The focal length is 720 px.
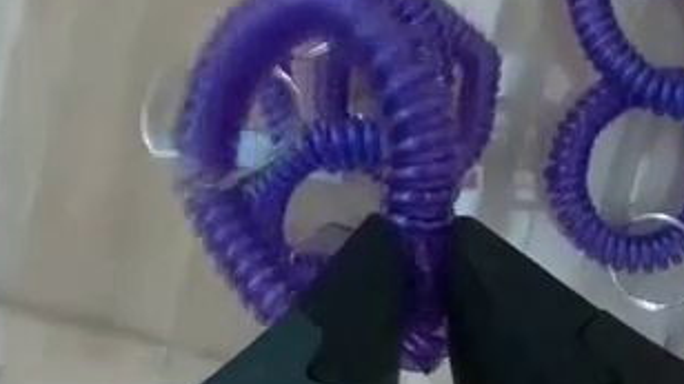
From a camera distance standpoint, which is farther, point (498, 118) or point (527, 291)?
point (498, 118)

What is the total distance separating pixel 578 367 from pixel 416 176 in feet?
0.13

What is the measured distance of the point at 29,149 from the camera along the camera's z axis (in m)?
0.20

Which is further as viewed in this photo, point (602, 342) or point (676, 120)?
point (676, 120)

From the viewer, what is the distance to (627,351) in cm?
6.7

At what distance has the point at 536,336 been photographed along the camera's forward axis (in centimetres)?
7.0

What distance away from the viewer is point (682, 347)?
0.670 feet

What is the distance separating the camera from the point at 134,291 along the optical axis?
207 millimetres

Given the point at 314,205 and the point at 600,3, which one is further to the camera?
the point at 314,205

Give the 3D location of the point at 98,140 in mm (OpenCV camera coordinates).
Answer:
(-67, -14, 200)

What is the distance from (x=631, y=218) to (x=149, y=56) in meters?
0.14

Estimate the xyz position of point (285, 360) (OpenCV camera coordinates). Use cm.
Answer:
(-0.5, 1.5, 6.5)

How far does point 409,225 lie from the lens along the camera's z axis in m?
0.10

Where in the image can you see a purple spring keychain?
(351, 134)

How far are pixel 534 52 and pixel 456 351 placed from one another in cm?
11.7

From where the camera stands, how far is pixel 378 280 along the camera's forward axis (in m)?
0.08

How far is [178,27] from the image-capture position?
0.19 meters

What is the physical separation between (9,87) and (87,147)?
0.03 metres
